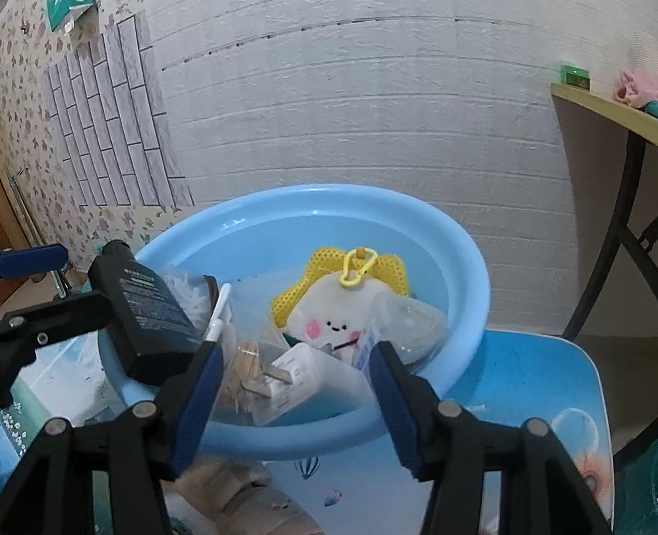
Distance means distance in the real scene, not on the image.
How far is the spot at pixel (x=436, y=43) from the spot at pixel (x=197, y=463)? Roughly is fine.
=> 671 millimetres.
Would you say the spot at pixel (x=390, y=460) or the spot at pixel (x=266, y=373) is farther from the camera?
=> The spot at pixel (x=390, y=460).
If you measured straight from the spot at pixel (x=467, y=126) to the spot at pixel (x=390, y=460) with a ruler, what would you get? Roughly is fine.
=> 591 millimetres.
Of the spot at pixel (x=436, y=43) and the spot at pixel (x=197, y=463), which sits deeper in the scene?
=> The spot at pixel (x=436, y=43).
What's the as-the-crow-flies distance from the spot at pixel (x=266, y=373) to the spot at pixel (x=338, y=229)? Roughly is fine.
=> 193 millimetres.
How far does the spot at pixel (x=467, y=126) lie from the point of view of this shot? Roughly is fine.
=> 544 millimetres.
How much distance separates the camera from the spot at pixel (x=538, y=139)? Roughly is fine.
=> 506 millimetres.
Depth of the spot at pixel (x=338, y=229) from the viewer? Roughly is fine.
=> 298 millimetres.
